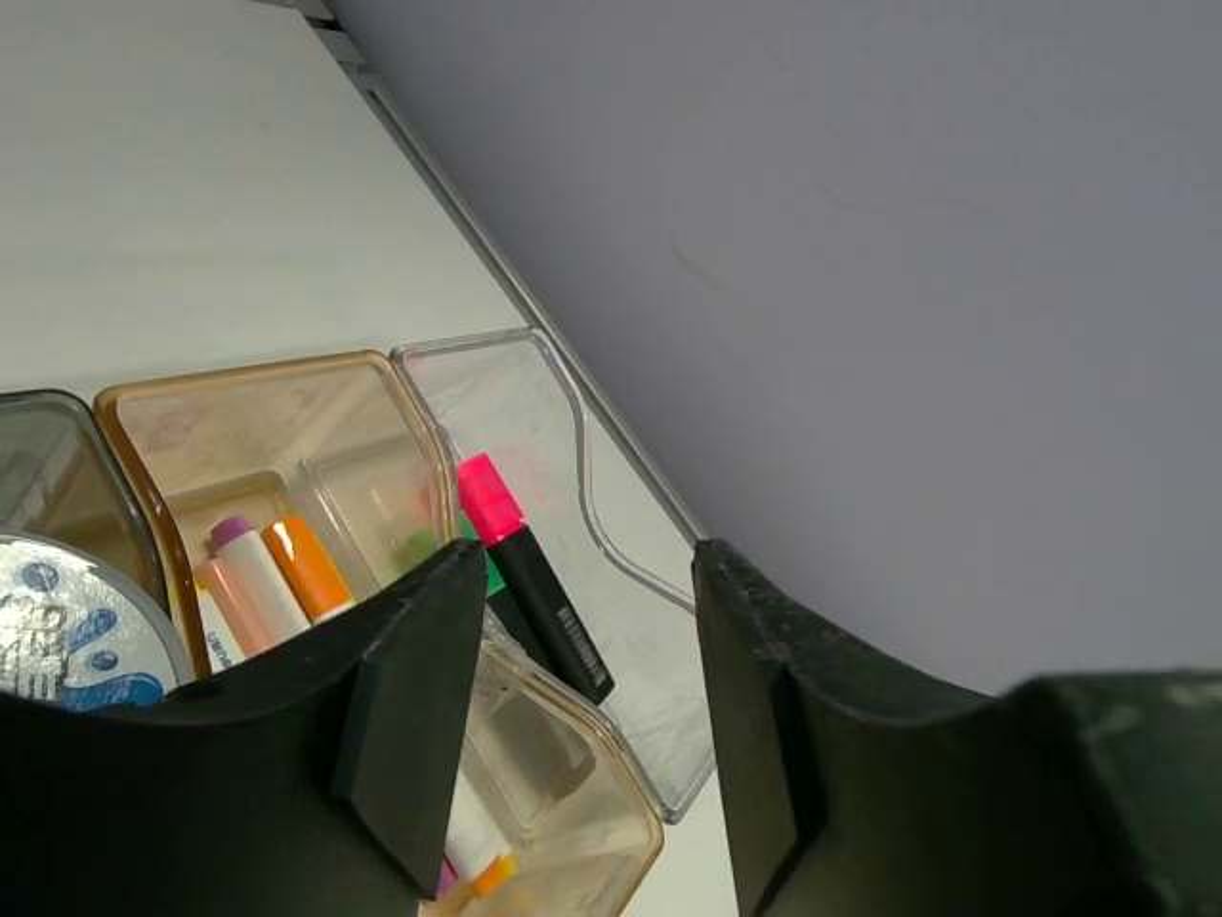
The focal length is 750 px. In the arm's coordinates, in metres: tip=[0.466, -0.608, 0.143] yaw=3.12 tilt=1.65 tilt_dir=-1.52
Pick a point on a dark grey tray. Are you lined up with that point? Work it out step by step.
Dark grey tray: pixel (48, 480)
Where the gripper would land if it went straight down: (291, 741)
Error right in the image ≈ -0.083 m
Error up in the image ≈ -0.002 m
Image right, in the arm's axes = (cos(yaw), sin(yaw)) = (cos(3.12), sin(3.12)) = (-1.000, 0.022)
Image up, in the arm's axes = (-sin(yaw), cos(yaw)) = (-0.022, -1.000)
Move = error right * image right + error up * image up = -0.083 * (-1.000, 0.022) + (-0.002) * (-0.022, -1.000) = (0.083, 0.000) m
Target = tip + move = (0.466, -0.608) + (0.083, 0.000) = (0.549, -0.608) m
Distance to move = sqrt(0.083^2 + 0.000^2) = 0.083 m
Lined up (within 0.02 m)? 0.083 >= 0.02, so no
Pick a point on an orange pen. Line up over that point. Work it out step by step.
Orange pen: pixel (308, 566)
Where the gripper would land if it went straight down: (291, 741)
Error right in the image ≈ -0.018 m, ignoring height (the point only appears right of the landing spot because of the viewpoint)
Error up in the image ≈ 0.042 m
Image right, in the arm's axes = (cos(yaw), sin(yaw)) = (cos(3.12), sin(3.12)) = (-1.000, 0.022)
Image up, in the arm's axes = (-sin(yaw), cos(yaw)) = (-0.022, -1.000)
Move = error right * image right + error up * image up = -0.018 * (-1.000, 0.022) + 0.042 * (-0.022, -1.000) = (0.017, -0.042) m
Target = tip + move = (0.466, -0.608) + (0.017, -0.042) = (0.483, -0.650) m
Distance to move = sqrt(0.017^2 + (-0.042)^2) = 0.045 m
Lined up already (within 0.02 m)? 0.045 >= 0.02, so no
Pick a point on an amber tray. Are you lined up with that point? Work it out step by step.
Amber tray: pixel (231, 449)
Where the gripper would land if it went straight down: (291, 741)
Error right in the image ≈ -0.052 m
Error up in the image ≈ 0.058 m
Image right, in the arm's axes = (cos(yaw), sin(yaw)) = (cos(3.12), sin(3.12)) = (-1.000, 0.022)
Image up, in the arm's axes = (-sin(yaw), cos(yaw)) = (-0.022, -1.000)
Move = error right * image right + error up * image up = -0.052 * (-1.000, 0.022) + 0.058 * (-0.022, -1.000) = (0.051, -0.059) m
Target = tip + move = (0.466, -0.608) + (0.051, -0.059) = (0.517, -0.667) m
Distance to move = sqrt(0.051^2 + (-0.059)^2) = 0.078 m
Lined up (within 0.02 m)? 0.078 >= 0.02, so no
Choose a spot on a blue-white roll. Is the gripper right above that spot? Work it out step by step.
Blue-white roll: pixel (67, 619)
Where the gripper would land if it went straight down: (291, 741)
Error right in the image ≈ -0.069 m
Error up in the image ≈ -0.027 m, ignoring height (the point only appears above the landing spot because of the viewpoint)
Image right, in the arm's axes = (cos(yaw), sin(yaw)) = (cos(3.12), sin(3.12)) = (-1.000, 0.022)
Image up, in the arm's axes = (-sin(yaw), cos(yaw)) = (-0.022, -1.000)
Move = error right * image right + error up * image up = -0.069 * (-1.000, 0.022) + (-0.027) * (-0.022, -1.000) = (0.070, 0.025) m
Target = tip + move = (0.466, -0.608) + (0.070, 0.025) = (0.536, -0.583) m
Distance to move = sqrt(0.070^2 + 0.025^2) = 0.074 m
Lined up (within 0.02 m)? 0.074 >= 0.02, so no
